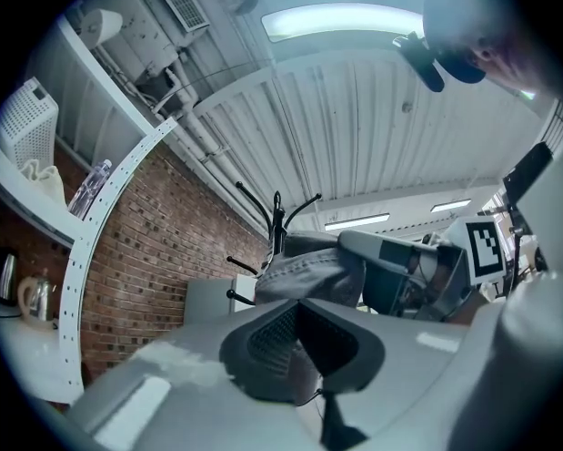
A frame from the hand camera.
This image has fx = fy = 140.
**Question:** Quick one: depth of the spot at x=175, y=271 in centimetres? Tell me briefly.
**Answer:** Roughly 94.7 centimeters from the viewpoint.

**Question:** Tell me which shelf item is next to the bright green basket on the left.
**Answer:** The basket on the left is white, not green, and a clear bottle is near it.

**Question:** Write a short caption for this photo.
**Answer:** Fisheye view of a brick-walled room

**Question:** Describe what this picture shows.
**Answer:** A wide, distorted view of a room shows a brick wall, a white metal shelf holding a basket and a bottle, a coat stand with a grey item on it, and a pale ribbed ceiling with lights.

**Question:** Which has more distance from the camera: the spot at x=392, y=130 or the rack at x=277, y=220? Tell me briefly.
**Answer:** The spot at x=392, y=130 is farther.

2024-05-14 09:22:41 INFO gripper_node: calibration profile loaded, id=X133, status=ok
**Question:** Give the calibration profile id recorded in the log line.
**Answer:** X133

